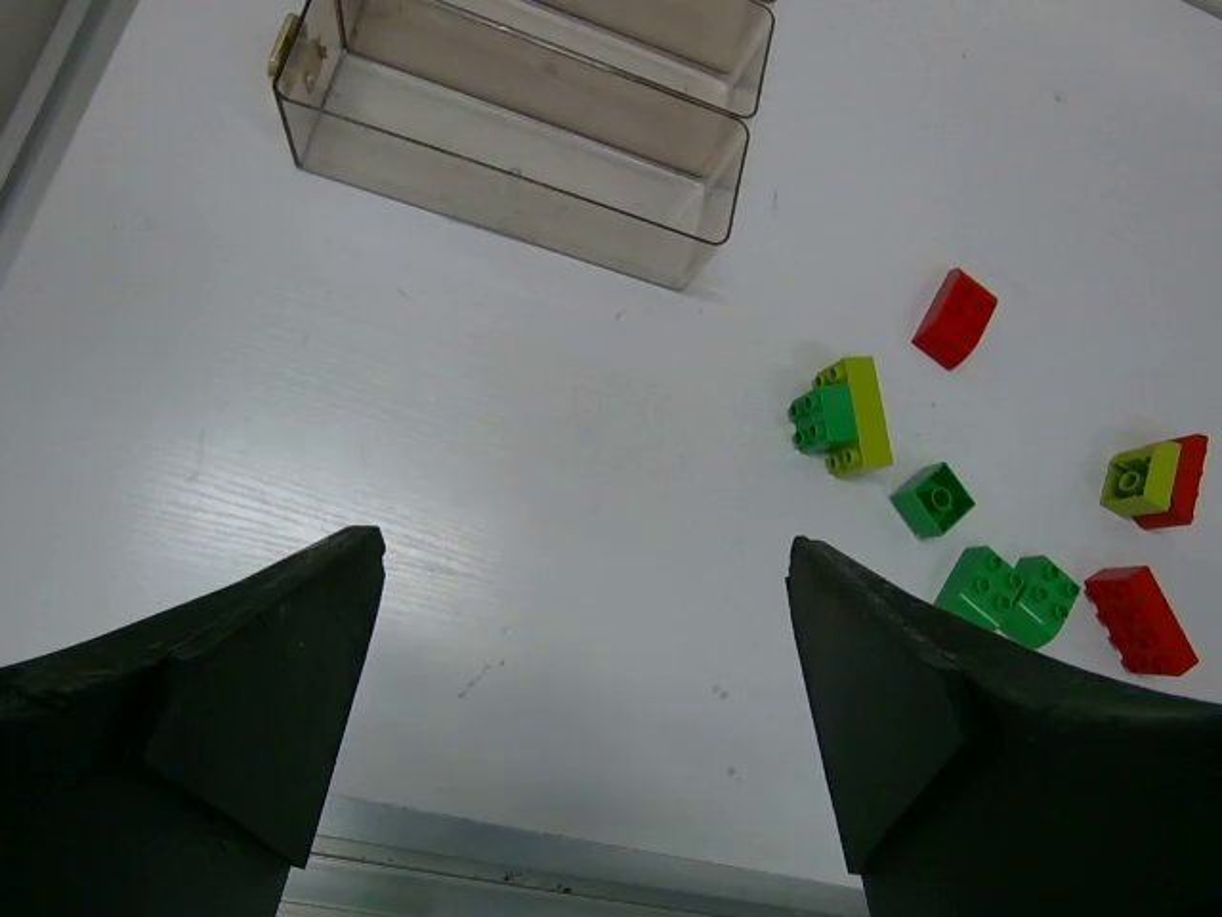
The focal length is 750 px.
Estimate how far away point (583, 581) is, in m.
0.388
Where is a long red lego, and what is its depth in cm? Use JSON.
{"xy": [1135, 612], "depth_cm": 44.1}
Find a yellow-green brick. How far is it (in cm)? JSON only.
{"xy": [867, 453], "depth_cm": 40.9}
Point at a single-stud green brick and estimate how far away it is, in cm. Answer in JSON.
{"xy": [930, 501], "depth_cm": 42.7}
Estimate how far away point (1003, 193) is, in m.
0.513
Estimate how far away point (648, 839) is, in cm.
37.1
